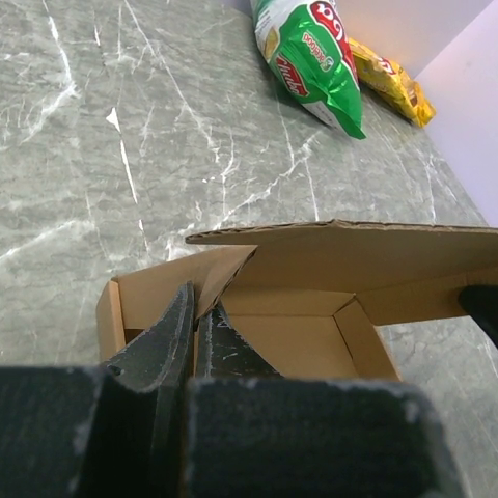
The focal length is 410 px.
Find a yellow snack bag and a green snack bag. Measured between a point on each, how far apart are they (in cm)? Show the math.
Yellow snack bag: pixel (380, 73), depth ≈ 62.2 cm
Green snack bag: pixel (301, 38), depth ≈ 40.6 cm
Gap in the image plane ≈ 17.7 cm
Depth gap = 62.2 − 40.6 = 21.6 cm
Total distance = √(gap in the image plane² + depth gap²) = √(17.7² + 21.6²) = 27.9 cm
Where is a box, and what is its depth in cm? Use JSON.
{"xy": [295, 315], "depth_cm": 31.4}
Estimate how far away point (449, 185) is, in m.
0.645
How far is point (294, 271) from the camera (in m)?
0.225
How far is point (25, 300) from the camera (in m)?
0.223
